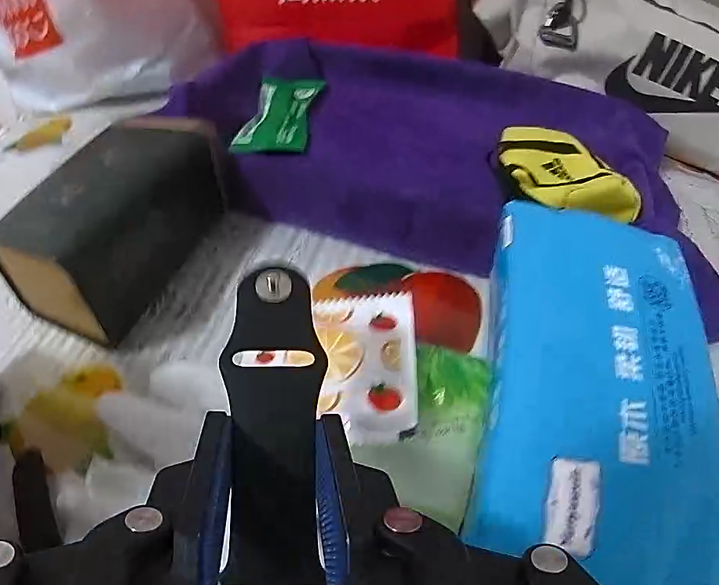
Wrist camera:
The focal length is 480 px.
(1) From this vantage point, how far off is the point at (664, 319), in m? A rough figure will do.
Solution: I'd say 0.15 metres.
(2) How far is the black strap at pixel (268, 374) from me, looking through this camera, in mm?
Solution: It's roughly 114 millimetres from the lens.
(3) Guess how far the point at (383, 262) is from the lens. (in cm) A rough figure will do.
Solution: Its depth is about 26 centimetres.
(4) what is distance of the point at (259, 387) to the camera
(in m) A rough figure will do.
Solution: 0.11 metres, roughly.
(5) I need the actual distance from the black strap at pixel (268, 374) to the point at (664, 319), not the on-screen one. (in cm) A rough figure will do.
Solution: The distance is about 14 centimetres.
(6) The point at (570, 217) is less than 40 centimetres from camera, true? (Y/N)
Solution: Y
